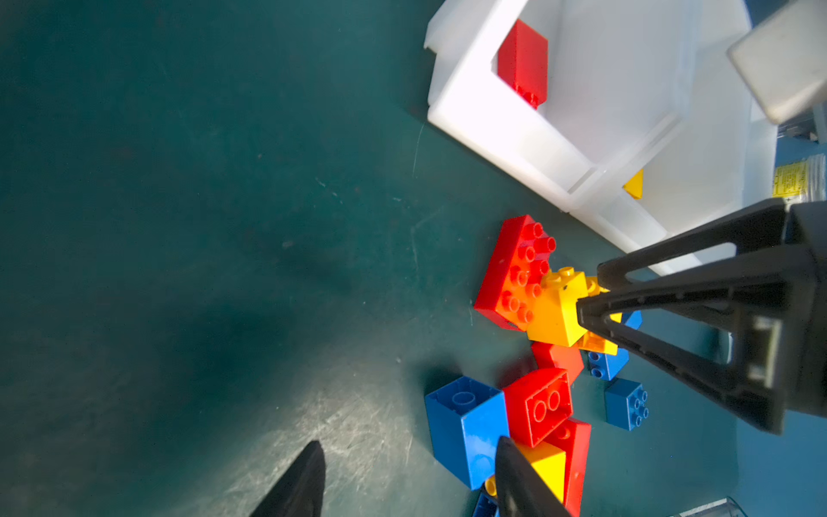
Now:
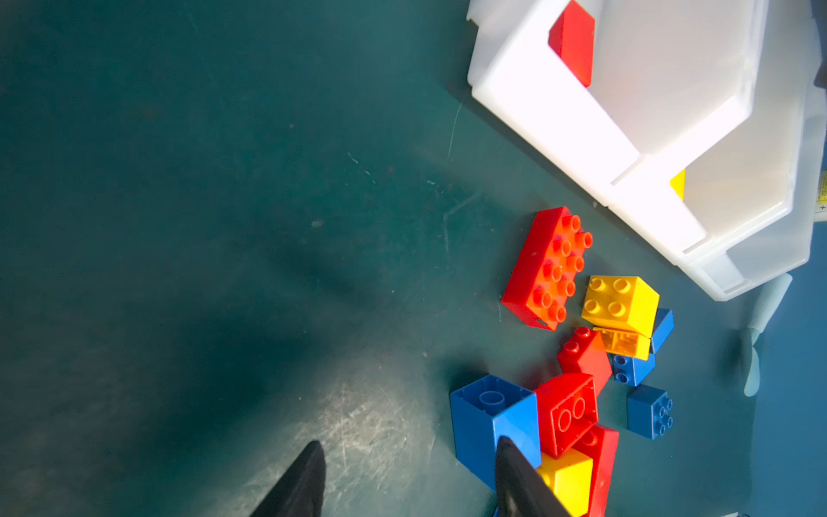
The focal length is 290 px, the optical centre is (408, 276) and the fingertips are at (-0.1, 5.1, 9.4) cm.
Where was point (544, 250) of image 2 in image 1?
[510, 256]
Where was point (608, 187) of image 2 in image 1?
[566, 195]
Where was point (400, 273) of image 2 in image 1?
[371, 285]
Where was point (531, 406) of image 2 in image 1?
[499, 403]
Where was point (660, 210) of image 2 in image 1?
[619, 214]
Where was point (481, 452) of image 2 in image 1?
[456, 450]
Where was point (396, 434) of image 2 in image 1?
[374, 437]
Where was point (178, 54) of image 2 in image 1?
[150, 99]
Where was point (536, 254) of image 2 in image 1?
[502, 261]
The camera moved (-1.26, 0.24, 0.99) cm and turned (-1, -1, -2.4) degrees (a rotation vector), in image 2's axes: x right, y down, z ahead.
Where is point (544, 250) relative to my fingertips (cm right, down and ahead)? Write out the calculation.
In image 1: (510, 256)
Lens distortion: small
Corrected for the turn = (510, 256) rotated by (1, 1, 2.4) degrees = (517, 255)
Disparity in x = 517 - 544 = -27 px
Pixels from centre = 517 - 408 = 109 px
Depth = (focal length * move right - pixels from centre * move ahead) / disparity = (290 * (-1.26) - 109 * 0.99) / (-27) = (-365.4 - 107.91) / (-27) = -473.31 / (-27) = 17.5 cm
Right of the camera = (x - centre x) * depth / focal length = (544 - 408) * 17.5 / 290 = 8.2 cm
Down from the camera = (y - centre y) * depth / focal length = (250 - 276) * 17.5 / 290 = -1.6 cm
Offset = (right, down, depth) - fingertips = (8.2, -1.6, 17.5) - (-0.1, 5.1, 9.4) = (8.3, -6.7, 8.1) cm
Is that point where the fingertips would close? no
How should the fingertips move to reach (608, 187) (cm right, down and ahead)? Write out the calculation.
In image 1: (566, 195)
Lens distortion: small
Corrected for the turn = (566, 195) rotated by (1, 1, 2.4) degrees = (577, 196)
Disparity in x = 577 - 608 = -31 px
Pixels from centre = 577 - 408 = 169 px
Depth = (focal length * move right - pixels from centre * move ahead) / disparity = (290 * (-1.26) - 169 * 0.99) / (-31) = (-365.4 - 167.31) / (-31) = -532.71 / (-31) = 17.2 cm
Right of the camera ~ 11.9 cm
Down from the camera ~ -5.0 cm
Offset = (right, down, depth) - fingertips = (11.9, -5.0, 17.2) - (-0.1, 5.1, 9.4) = (12.0, -10.1, 7.8) cm
Is that point where the fingertips would close? no
